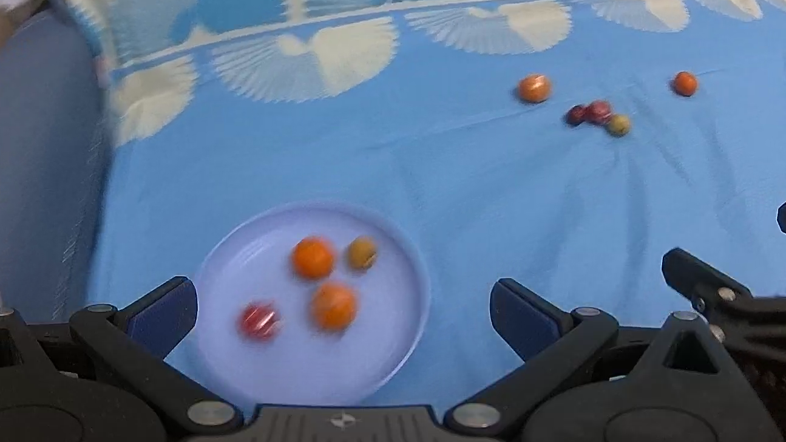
gripper aperture needed for the small orange fruit at pixel (314, 258)? (Unit: inches)

In reality, the small orange fruit at pixel (314, 258) is 1.5 inches wide.

Measure the straight-line distance from the round pale-lilac plastic plate at pixel (307, 365) to the small orange fruit at pixel (314, 258). (Unit: inches)

The direct distance between the round pale-lilac plastic plate at pixel (307, 365) and the small orange fruit at pixel (314, 258) works out to 3.6 inches.

